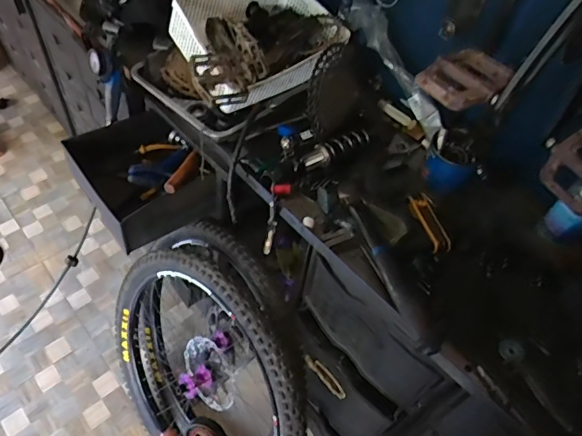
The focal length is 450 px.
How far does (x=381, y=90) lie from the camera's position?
42.35 inches

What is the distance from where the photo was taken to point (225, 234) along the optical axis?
1063mm

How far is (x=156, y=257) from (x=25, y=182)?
1128mm

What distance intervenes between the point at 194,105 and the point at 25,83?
1816 millimetres

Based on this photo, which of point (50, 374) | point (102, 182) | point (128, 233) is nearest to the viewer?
point (128, 233)

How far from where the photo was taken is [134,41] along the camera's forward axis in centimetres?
115.6

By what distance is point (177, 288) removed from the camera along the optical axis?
143.4 cm

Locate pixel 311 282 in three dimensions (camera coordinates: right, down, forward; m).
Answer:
(0.043, 0.138, 0.976)

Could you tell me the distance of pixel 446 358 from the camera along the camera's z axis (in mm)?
689

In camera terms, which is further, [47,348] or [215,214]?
[47,348]

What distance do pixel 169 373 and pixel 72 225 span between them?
78.7 centimetres

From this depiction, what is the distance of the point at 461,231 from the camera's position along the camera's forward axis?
0.889 m

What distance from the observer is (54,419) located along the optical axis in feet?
4.358

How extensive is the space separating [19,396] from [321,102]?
4.194 ft

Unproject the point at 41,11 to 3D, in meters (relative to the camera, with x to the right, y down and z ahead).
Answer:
(-0.844, -0.698, 1.498)

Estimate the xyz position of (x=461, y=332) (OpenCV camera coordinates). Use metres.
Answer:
(0.266, 0.179, 0.720)

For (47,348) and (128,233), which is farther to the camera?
(47,348)

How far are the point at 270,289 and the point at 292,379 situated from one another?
0.631 feet

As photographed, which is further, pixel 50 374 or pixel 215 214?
pixel 50 374

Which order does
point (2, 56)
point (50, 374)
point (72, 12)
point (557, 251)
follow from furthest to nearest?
point (2, 56) > point (50, 374) > point (72, 12) > point (557, 251)

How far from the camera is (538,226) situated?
0.890 metres

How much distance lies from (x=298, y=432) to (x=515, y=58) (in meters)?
0.869

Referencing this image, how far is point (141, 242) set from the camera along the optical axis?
3.385 ft
